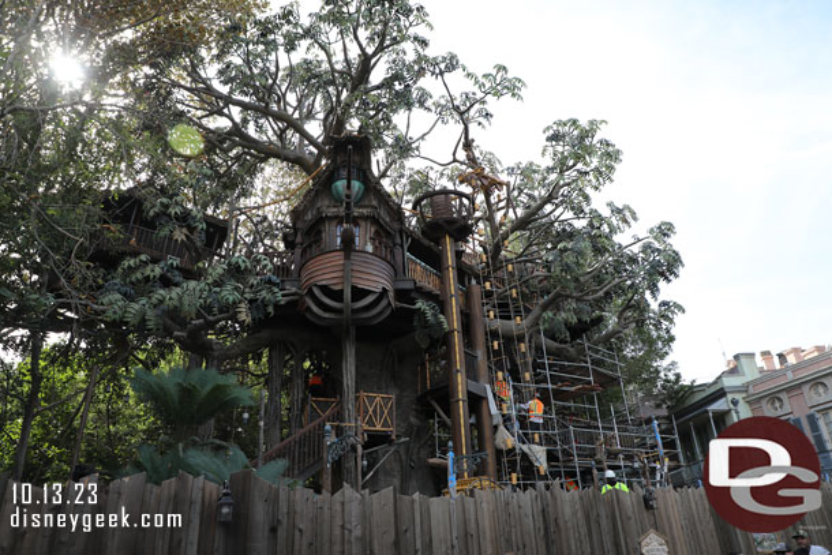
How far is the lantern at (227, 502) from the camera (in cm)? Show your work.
Endpoints: (225, 480), (225, 523)
Physical size: about 40.9 cm
Size in pixels = 523 - 480 = 43 px
Focal length: about 540 px
Distance = focal length * physical size / size in pixels = 540 * 40.9 / 43 = 513.6 cm
